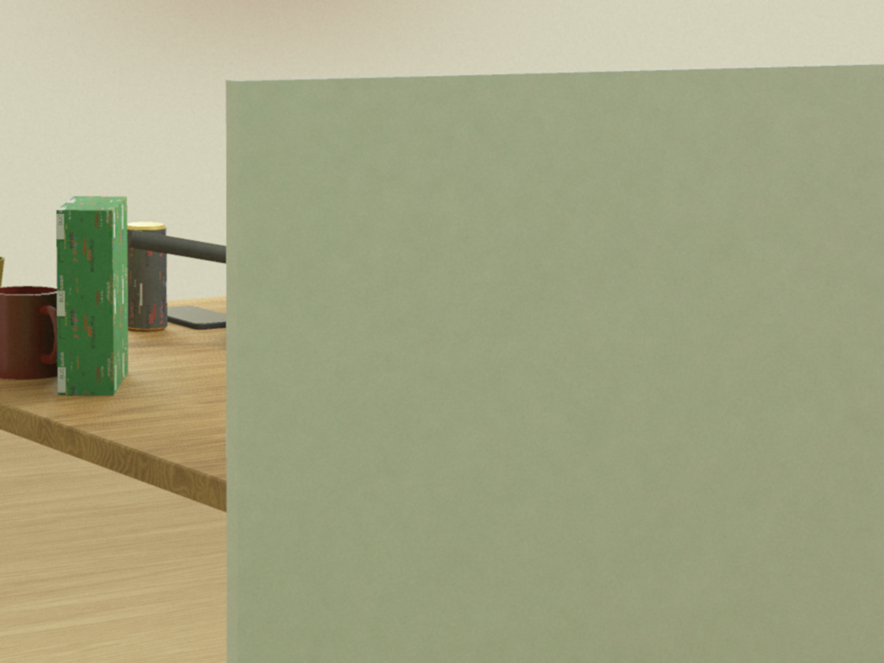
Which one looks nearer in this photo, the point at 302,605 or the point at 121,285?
the point at 302,605

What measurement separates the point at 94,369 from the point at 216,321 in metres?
0.514

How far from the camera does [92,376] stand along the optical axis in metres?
2.880

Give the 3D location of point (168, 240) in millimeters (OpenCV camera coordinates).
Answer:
(-328, -109, 3184)

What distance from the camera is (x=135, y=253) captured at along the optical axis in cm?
332.5

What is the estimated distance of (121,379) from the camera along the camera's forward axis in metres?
2.959

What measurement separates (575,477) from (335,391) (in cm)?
30.3

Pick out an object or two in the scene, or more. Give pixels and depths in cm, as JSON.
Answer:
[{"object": "phone", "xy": [196, 318], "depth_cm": 341.1}, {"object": "can", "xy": [147, 284], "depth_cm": 332.9}]

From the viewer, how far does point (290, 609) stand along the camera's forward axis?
245.8cm

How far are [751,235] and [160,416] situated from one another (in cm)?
64.0

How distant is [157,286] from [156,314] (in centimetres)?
3.6

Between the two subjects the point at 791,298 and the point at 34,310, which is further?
the point at 34,310

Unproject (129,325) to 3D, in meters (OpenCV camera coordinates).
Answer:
(-0.393, -0.007, 3.344)

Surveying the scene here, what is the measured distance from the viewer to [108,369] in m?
2.879

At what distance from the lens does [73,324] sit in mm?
2871

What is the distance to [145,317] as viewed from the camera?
10.942ft

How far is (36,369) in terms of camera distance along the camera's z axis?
298.4 cm

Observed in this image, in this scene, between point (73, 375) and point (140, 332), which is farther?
point (140, 332)
